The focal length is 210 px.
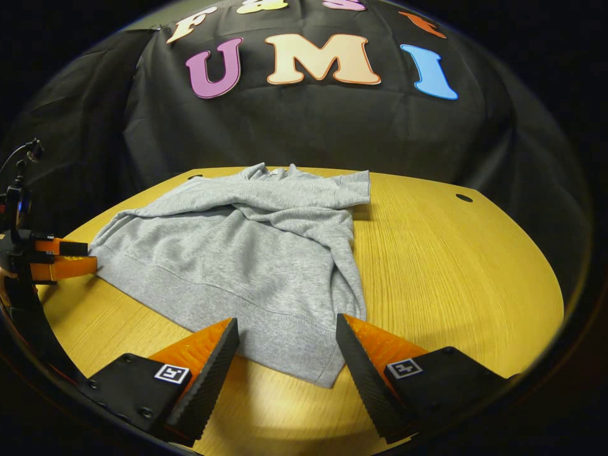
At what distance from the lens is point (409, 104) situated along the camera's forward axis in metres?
0.472

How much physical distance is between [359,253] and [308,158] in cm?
53.5

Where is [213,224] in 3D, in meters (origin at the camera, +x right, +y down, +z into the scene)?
(-0.145, -0.007, 0.305)

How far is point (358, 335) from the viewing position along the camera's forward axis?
0.369 ft

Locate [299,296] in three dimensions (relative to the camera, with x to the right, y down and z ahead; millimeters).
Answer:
(-4, 77, 193)

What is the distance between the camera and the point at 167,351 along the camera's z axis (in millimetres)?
76

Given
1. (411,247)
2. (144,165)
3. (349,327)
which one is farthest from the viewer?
(144,165)

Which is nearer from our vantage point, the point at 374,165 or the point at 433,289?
the point at 433,289

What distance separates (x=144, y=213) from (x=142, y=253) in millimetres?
148

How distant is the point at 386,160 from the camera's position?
0.617 metres

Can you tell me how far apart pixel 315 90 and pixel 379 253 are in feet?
2.004

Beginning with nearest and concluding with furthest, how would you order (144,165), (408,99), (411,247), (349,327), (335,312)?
1. (349,327)
2. (335,312)
3. (411,247)
4. (408,99)
5. (144,165)

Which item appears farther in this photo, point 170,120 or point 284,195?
point 170,120

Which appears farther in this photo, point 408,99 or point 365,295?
point 408,99

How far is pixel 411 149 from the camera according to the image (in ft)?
1.857

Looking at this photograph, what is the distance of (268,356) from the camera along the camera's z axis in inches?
5.10

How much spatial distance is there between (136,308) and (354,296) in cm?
24.1

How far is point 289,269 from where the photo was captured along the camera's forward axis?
22.7 cm

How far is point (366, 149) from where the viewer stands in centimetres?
61.2

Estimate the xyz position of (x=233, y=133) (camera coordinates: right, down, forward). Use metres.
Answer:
(-0.261, -0.412, 0.671)

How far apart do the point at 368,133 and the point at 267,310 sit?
0.644m

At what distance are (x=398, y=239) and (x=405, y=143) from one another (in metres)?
0.482

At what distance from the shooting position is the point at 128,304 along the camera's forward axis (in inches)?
6.06
